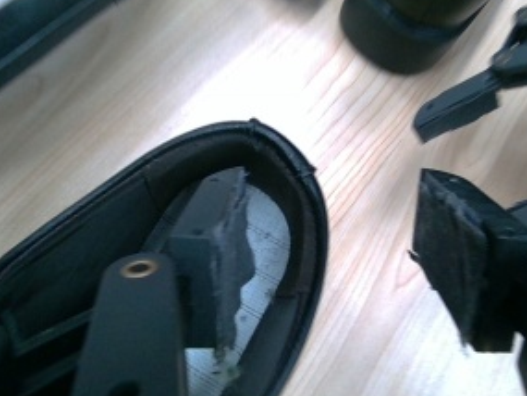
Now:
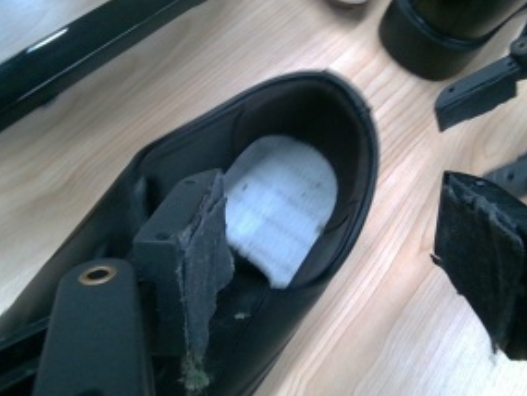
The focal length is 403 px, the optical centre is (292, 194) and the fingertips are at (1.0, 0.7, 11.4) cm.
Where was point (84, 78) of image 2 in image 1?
out of view
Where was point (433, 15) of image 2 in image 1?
[403, 0]
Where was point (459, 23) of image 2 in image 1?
[433, 9]
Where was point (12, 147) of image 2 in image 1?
out of view
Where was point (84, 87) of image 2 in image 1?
out of view
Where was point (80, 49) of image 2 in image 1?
out of view
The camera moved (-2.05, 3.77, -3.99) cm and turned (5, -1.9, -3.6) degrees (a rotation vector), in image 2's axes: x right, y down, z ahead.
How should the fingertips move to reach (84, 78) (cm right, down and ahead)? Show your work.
Same point in image 1: out of view, so can't triangulate
Depth: about 24.7 cm
Right of the camera: about -12.9 cm
Down from the camera: about -7.2 cm
From the fingertips = (right, down, depth) - fingertips = (-12.9, -7.2, 24.7) - (1.0, 0.7, 11.4) = (-13.9, -7.9, 13.3) cm
Would the fingertips close on that exact spot? no
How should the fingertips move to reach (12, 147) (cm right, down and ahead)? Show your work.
Same point in image 1: out of view, so can't triangulate
Depth: about 22.1 cm
Right of the camera: about -15.6 cm
Down from the camera: about -2.6 cm
From the fingertips = (right, down, depth) - fingertips = (-15.6, -2.6, 22.1) - (1.0, 0.7, 11.4) = (-16.6, -3.3, 10.7) cm
Would the fingertips close on that exact spot? no
